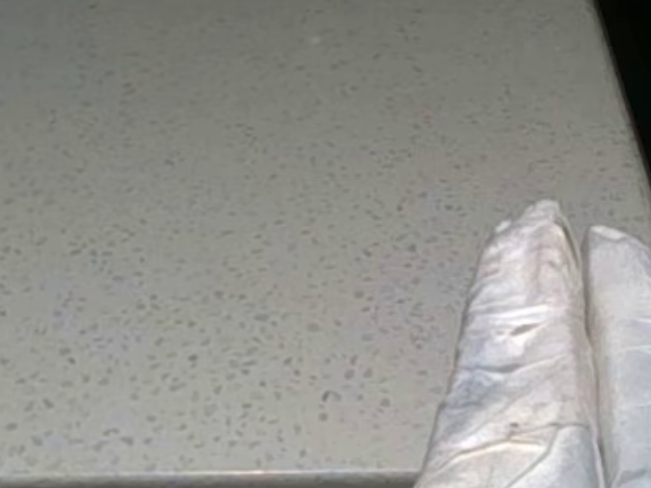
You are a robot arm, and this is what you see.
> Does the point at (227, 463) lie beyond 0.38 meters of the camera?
no
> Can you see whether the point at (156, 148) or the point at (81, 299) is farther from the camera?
Probably the point at (156, 148).
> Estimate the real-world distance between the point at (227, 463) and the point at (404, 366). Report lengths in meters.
About 0.052 meters.
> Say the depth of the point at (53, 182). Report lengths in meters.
0.338 meters or so.
